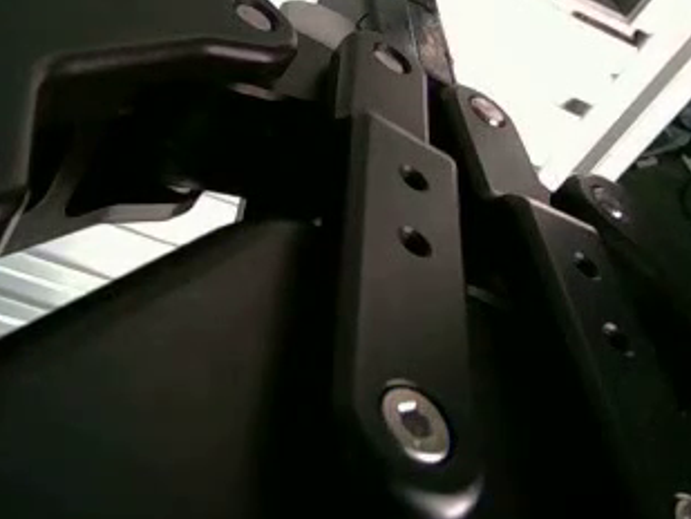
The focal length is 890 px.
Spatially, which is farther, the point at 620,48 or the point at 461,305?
the point at 620,48

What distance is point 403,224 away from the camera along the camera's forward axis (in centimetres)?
9.4

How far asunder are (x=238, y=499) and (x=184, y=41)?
5.7cm

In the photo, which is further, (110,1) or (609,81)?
(609,81)

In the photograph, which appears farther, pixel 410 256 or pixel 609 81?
pixel 609 81

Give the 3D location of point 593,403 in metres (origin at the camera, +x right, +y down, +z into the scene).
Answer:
(0.024, 0.014, 0.087)

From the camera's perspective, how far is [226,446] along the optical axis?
7.1 centimetres

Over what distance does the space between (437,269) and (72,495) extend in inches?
1.70

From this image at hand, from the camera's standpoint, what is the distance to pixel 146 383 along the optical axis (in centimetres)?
7.2

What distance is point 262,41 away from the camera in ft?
0.37

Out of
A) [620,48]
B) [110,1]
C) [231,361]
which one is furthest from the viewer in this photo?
[620,48]

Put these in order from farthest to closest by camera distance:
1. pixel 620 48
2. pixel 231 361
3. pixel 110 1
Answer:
1. pixel 620 48
2. pixel 110 1
3. pixel 231 361

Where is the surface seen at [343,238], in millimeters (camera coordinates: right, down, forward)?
(0, -2, 89)

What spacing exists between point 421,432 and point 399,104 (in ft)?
0.19

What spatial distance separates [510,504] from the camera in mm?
83

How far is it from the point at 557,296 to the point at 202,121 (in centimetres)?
4.9

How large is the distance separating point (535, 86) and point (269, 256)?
0.32 m

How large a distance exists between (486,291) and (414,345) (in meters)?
0.03

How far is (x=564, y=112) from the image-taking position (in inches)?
15.55

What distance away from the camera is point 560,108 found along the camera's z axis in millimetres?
394

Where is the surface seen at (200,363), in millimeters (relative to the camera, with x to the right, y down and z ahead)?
(-12, 9, 76)

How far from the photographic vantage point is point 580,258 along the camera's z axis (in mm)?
108

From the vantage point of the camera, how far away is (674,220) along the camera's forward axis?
1.56 meters
